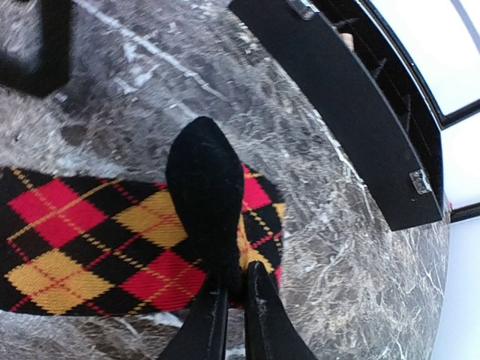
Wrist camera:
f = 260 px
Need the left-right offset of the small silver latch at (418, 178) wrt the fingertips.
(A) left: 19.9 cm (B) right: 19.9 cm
(B) right: 19.9 cm
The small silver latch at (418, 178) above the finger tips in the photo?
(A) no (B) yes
(B) yes
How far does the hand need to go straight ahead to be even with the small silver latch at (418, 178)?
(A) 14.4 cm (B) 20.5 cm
(A) 14.4 cm
